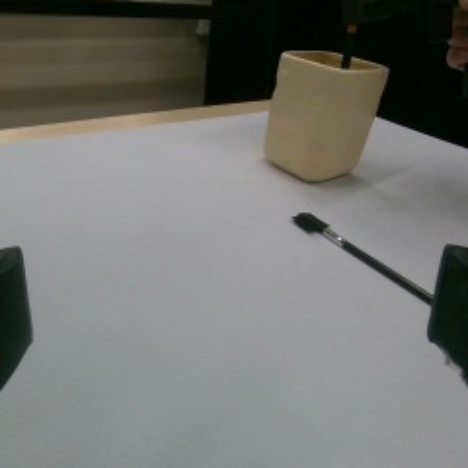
[request] What is the distance between the cup at pixel (x=324, y=117) and the black brush at pixel (x=357, y=254), measured point to point?
a: 3.2 centimetres b: 13.8 centimetres c: 6.7 centimetres
[reply] b
[request] Does the cup fit in 5 centimetres of space side to side?
a: No b: Yes
[reply] a
[request] Tell me the distance between the camera and the black brush.
a: 15.0 centimetres b: 67.5 centimetres c: 7.1 centimetres d: 31.8 centimetres
[reply] d
